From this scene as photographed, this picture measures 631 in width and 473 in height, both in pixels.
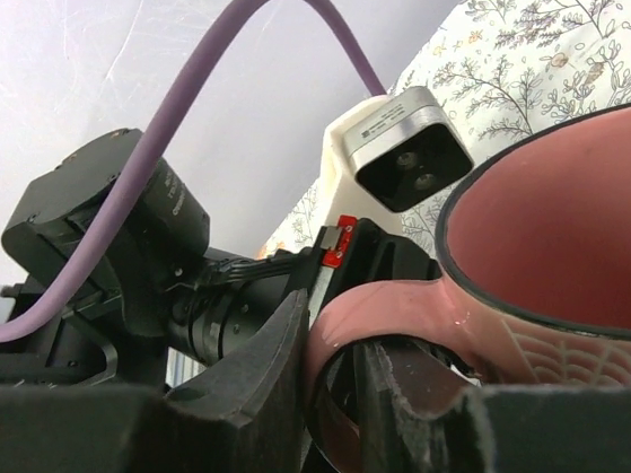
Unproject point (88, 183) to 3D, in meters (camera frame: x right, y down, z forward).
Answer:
(-0.085, -0.020, 0.185)

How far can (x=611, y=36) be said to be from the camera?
0.26 metres

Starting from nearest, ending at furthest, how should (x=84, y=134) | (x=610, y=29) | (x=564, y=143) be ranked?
(x=564, y=143)
(x=610, y=29)
(x=84, y=134)

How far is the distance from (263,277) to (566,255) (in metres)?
0.12

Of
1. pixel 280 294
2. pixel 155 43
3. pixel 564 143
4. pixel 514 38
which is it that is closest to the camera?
pixel 564 143

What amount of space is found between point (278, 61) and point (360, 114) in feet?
0.98

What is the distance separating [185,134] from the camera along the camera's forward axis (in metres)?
0.51

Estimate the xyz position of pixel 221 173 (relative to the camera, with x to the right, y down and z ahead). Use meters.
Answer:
(-0.104, -0.070, 0.551)

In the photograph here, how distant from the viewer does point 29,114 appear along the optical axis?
0.48 meters

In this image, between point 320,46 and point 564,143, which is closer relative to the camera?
point 564,143

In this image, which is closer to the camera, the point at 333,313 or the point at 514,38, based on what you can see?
the point at 333,313

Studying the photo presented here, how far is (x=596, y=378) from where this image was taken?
8.6cm

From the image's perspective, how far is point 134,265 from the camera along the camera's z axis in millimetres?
199

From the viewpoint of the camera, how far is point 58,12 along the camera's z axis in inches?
16.75

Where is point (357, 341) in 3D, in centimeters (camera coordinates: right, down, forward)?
(0.9, 2.2, 10.2)

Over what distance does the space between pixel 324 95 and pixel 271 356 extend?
44.2 centimetres

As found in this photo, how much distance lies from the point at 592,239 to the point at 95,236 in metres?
0.15

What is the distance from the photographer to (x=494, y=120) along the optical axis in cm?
31.0

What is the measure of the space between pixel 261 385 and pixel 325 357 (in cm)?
3.3

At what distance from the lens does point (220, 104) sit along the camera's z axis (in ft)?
1.63

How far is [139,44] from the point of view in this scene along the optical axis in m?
0.45

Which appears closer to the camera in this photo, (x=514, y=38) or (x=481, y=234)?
(x=481, y=234)

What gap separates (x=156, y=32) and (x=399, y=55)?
22.4 cm
